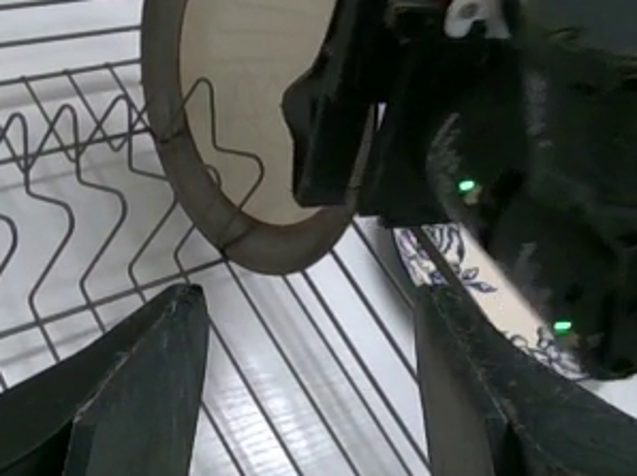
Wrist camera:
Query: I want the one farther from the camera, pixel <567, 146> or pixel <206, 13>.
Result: pixel <206, 13>
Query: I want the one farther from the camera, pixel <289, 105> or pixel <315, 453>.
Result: pixel <315, 453>
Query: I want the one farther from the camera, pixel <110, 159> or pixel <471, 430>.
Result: pixel <110, 159>
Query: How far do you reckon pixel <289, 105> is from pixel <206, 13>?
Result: 15.5 centimeters
